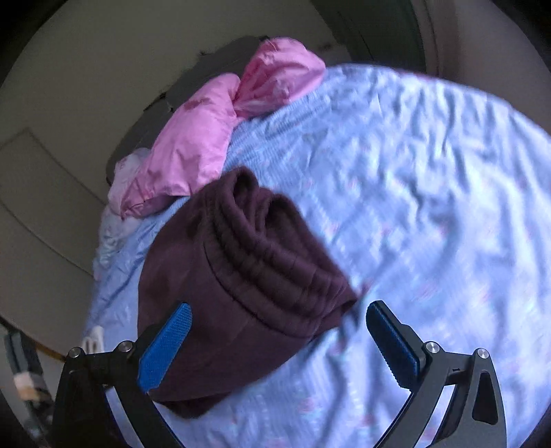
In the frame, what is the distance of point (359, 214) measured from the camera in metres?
0.238

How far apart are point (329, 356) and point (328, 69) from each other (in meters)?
0.779

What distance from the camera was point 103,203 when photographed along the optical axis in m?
1.778

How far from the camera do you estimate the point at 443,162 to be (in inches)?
7.84

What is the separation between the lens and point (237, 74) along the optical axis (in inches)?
47.03

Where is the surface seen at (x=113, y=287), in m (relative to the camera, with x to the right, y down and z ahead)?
(-0.533, 0.161, 0.522)

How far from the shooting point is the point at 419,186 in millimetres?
208

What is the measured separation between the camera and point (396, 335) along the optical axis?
7.3 centimetres

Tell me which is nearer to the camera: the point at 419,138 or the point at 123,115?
the point at 419,138

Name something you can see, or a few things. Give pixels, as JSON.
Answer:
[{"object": "pants", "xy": [241, 286]}]

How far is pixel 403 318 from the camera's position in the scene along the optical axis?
15.9 cm

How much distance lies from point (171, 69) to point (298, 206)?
189.6 centimetres

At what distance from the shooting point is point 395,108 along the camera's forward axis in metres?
0.279

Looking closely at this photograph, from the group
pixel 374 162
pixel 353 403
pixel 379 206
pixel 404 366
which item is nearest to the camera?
pixel 404 366

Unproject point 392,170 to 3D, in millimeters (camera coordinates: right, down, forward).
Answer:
(149, -88, 240)

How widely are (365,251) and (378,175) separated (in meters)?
0.109

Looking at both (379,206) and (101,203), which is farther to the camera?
(101,203)

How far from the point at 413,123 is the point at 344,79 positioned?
1.053 ft
